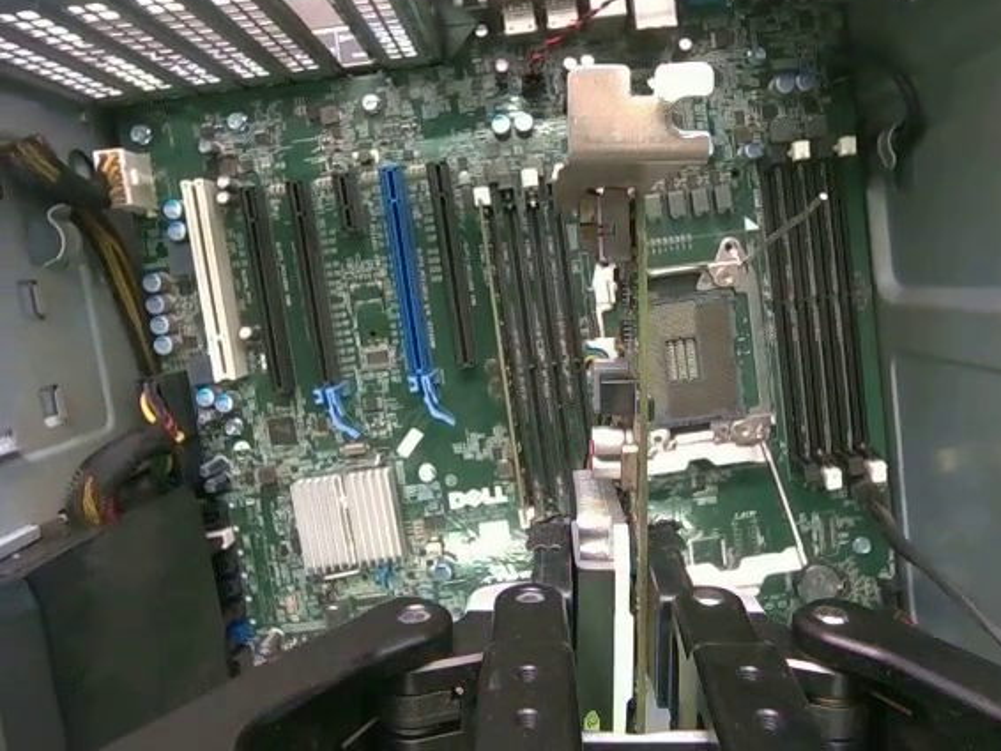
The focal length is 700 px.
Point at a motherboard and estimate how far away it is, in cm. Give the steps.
Position in the image: (386, 313)
Edges: (193, 384), (870, 278)
Apparent size = √((870 - 193)² + (384 - 278)²) = 685 px
Physical size ≈ 30.6 cm
Distance from the camera = focal length × physical size / apparent size = 700 × 30.6 / 685 = 31.3 cm
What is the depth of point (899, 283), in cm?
29.9
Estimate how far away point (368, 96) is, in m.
0.30
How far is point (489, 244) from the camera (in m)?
0.28
